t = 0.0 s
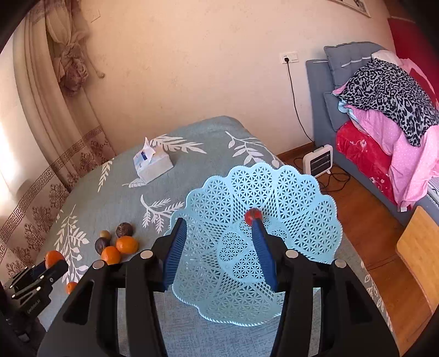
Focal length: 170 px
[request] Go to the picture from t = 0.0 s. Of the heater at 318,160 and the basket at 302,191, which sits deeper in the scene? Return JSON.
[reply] {"result": "heater"}
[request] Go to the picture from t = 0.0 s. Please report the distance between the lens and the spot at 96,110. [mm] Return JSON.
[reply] {"result_mm": 931}
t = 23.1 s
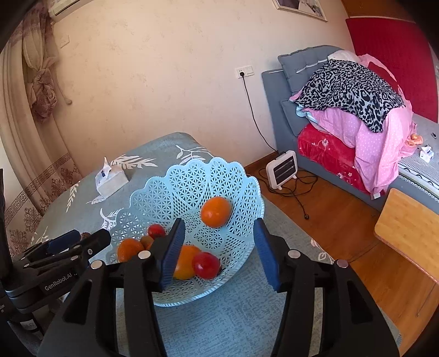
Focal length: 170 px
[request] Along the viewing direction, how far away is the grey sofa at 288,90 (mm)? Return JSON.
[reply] {"result_mm": 1258}
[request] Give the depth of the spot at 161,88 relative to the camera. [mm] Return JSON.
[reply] {"result_mm": 1031}
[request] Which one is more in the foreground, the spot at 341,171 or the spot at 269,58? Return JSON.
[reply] {"result": "spot at 341,171"}
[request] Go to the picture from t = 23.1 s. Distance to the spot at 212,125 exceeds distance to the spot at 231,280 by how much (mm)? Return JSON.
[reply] {"result_mm": 1151}
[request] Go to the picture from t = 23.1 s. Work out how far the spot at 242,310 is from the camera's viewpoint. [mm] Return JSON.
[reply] {"result_mm": 121}
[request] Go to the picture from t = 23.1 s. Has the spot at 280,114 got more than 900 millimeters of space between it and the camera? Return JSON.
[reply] {"result": true}
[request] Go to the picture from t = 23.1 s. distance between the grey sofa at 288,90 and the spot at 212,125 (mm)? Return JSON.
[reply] {"result_mm": 764}
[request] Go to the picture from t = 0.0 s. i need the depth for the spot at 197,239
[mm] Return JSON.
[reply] {"result_mm": 233}
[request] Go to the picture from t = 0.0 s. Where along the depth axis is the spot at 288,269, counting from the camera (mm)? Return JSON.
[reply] {"result_mm": 69}
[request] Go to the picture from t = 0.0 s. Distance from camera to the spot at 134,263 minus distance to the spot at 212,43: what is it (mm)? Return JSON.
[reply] {"result_mm": -805}
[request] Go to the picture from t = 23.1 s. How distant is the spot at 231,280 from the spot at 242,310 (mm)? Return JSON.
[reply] {"result_mm": 37}
